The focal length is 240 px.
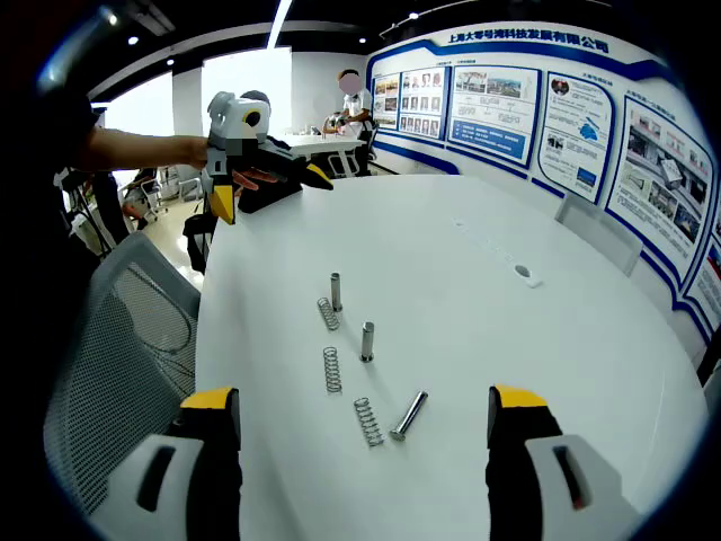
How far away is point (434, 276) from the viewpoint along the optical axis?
39.6 cm

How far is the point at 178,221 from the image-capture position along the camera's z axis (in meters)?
2.480

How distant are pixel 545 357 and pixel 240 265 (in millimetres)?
536

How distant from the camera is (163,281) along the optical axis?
10.80 inches

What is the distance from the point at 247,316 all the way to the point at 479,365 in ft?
1.044

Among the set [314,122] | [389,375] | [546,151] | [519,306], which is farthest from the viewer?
[314,122]

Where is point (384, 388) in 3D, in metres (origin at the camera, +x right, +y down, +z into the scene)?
(0.021, 0.118, 0.237)

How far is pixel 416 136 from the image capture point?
9.831 ft

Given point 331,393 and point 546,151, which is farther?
point 546,151

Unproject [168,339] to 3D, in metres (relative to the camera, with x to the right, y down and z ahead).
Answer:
(-0.286, 0.088, 0.250)

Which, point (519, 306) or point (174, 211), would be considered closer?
point (519, 306)

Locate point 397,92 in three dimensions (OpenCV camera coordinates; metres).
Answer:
(0.522, -3.015, 2.960)

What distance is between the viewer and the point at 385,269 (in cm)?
40.6

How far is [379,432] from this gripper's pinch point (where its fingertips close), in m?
0.113

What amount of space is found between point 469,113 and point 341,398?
2931mm

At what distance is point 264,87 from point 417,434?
15.628 ft

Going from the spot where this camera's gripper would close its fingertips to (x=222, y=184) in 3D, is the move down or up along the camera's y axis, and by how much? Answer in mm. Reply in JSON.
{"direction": "up", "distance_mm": 178}

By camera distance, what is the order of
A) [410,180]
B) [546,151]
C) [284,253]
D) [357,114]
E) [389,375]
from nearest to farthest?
[389,375] < [284,253] < [410,180] < [546,151] < [357,114]

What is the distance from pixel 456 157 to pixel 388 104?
189.5cm

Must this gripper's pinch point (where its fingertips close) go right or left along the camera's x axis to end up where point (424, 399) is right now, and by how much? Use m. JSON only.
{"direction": "right", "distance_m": 0.058}

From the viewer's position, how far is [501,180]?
78.82 inches

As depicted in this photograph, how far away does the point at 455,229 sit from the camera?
21.65 inches

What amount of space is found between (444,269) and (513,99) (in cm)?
236.1

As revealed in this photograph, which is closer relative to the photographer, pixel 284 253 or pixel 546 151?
pixel 284 253

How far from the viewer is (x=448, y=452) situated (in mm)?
176

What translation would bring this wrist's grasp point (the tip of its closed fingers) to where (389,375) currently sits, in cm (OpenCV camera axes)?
(2.3, 4.6, 12.4)

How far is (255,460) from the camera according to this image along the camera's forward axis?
0.159 m
